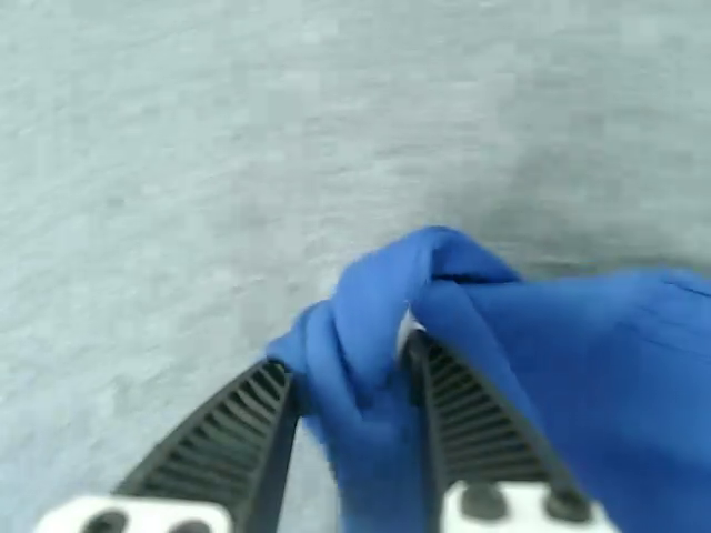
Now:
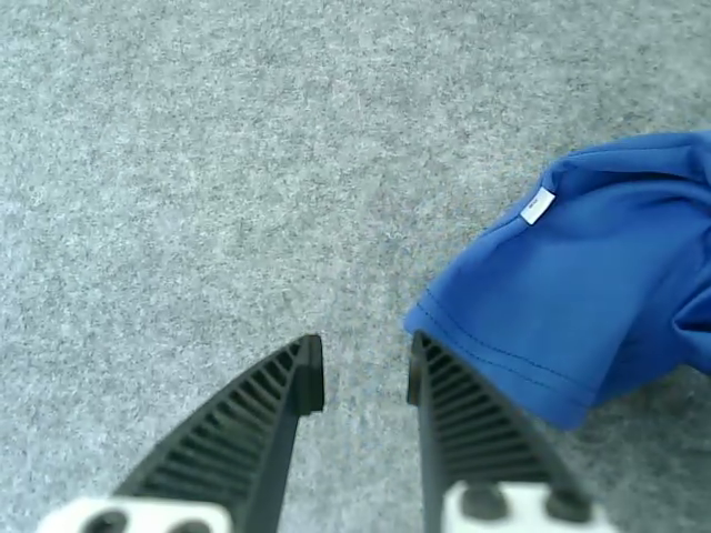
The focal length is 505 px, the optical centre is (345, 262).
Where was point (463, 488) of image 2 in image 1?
on the gripper
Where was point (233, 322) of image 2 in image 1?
hidden
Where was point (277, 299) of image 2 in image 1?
hidden
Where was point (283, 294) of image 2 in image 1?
hidden
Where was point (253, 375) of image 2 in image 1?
on the gripper
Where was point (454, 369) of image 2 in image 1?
on the gripper
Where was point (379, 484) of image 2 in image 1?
out of view
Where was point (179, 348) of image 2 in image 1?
hidden
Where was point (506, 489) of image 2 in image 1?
on the gripper
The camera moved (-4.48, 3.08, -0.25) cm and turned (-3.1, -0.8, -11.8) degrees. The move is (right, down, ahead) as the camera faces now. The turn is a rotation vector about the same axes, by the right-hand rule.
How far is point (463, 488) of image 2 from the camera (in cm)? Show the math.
Same point in image 1: it moves with the camera, so can't triangulate
Depth by eye ≈ 7.7 cm
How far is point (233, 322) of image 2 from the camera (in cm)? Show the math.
Same point in image 1: hidden, so can't triangulate
Depth by eye ≈ 21.9 cm
